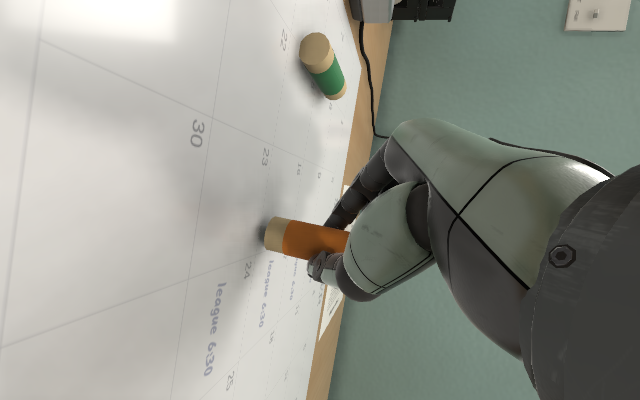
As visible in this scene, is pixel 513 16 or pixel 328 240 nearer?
pixel 328 240

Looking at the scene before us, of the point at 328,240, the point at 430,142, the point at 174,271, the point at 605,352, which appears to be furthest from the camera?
the point at 328,240

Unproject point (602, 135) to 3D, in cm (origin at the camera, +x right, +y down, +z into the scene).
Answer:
(63.7, -14.5, 63.7)

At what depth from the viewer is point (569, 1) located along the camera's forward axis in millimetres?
656

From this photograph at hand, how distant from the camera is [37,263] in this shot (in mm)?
75

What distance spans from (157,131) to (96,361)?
8.2 cm

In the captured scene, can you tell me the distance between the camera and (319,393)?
0.61m

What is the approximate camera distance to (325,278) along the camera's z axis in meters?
0.14

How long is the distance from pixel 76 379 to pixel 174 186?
70mm

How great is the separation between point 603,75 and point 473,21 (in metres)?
0.31

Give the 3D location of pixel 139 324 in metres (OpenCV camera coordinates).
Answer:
(-0.070, 0.049, 0.110)

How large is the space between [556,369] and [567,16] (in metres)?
0.93

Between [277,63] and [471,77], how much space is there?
70.6 centimetres

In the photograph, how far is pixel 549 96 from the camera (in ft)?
2.18

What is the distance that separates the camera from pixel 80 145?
8.0 centimetres

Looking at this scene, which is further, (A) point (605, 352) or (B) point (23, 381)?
(B) point (23, 381)

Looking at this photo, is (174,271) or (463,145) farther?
(174,271)

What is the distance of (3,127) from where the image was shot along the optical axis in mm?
64

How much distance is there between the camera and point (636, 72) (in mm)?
623

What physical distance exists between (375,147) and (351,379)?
636 millimetres

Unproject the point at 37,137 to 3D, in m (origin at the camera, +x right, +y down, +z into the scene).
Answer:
(-0.070, -0.016, 0.070)

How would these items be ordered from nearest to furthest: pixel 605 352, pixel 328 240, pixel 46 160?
pixel 605 352
pixel 46 160
pixel 328 240

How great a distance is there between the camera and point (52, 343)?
0.08 m
